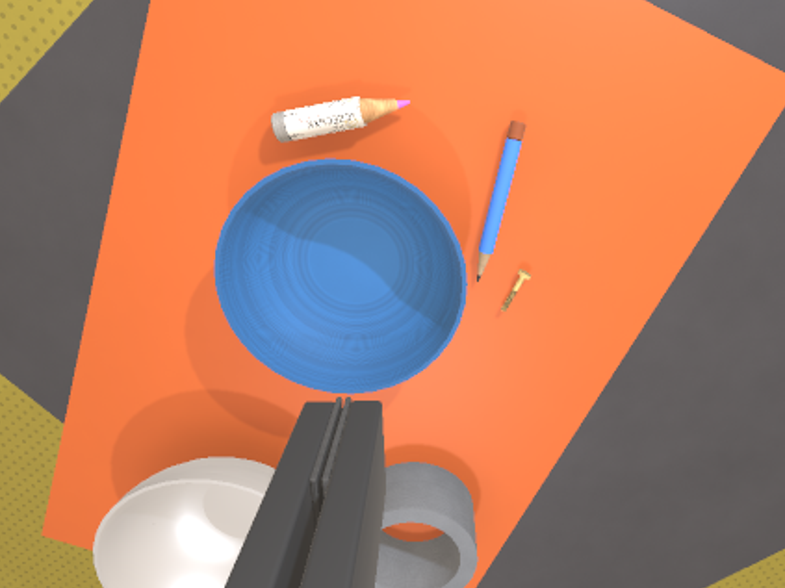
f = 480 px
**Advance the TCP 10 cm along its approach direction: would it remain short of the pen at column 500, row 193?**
yes

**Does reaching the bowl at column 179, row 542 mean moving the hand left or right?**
From what I can see, left.

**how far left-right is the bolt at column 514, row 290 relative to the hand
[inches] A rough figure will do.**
Should be 3 in right.

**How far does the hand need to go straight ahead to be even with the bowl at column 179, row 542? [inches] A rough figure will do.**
Roughly 9 in ahead of the tips.

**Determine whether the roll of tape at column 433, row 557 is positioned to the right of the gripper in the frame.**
yes

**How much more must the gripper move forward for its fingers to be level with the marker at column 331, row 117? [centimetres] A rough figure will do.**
22 cm.

